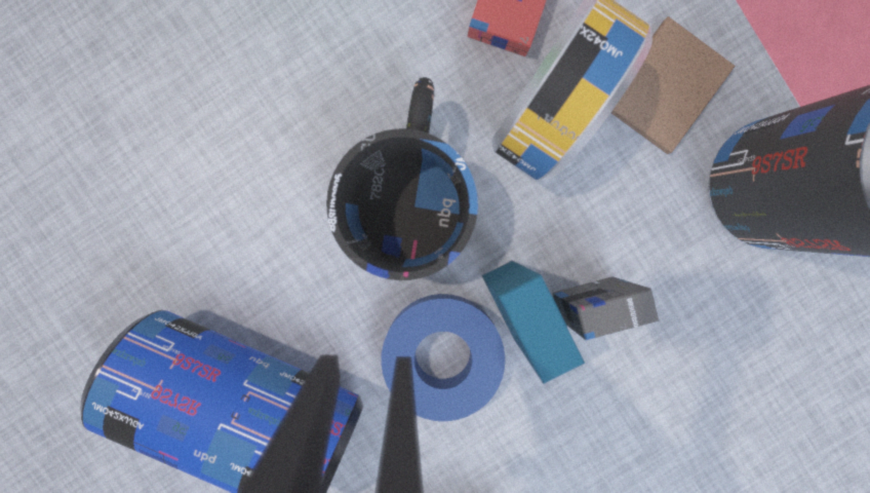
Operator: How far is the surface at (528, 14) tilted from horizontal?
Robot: 0°
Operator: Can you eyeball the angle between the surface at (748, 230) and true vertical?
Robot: 0°
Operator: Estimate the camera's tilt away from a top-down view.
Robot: 3°
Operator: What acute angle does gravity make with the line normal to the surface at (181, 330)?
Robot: 78°
